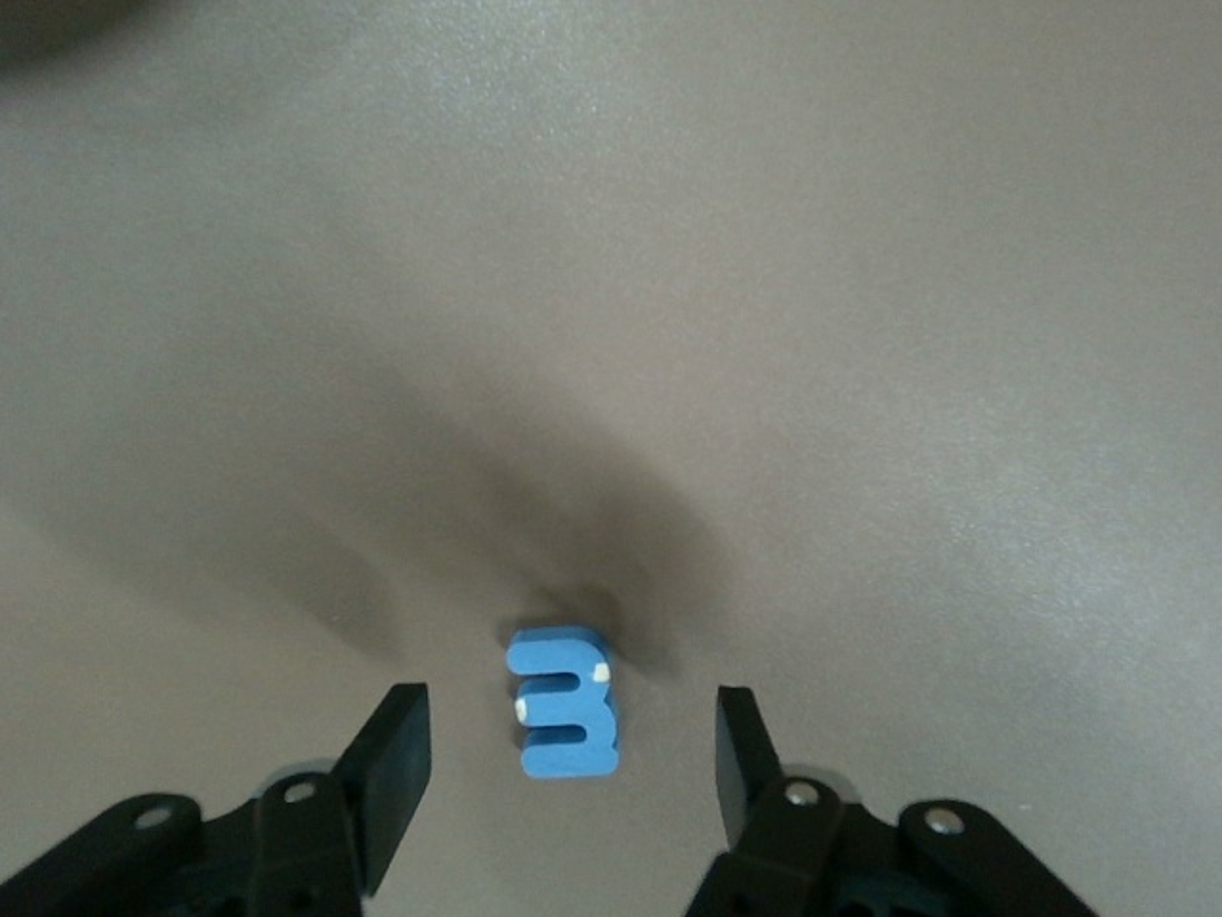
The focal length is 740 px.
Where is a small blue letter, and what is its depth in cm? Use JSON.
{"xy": [562, 705], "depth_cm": 17.4}
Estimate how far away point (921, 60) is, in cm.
15.0
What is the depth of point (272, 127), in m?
0.16
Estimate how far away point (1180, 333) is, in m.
0.16
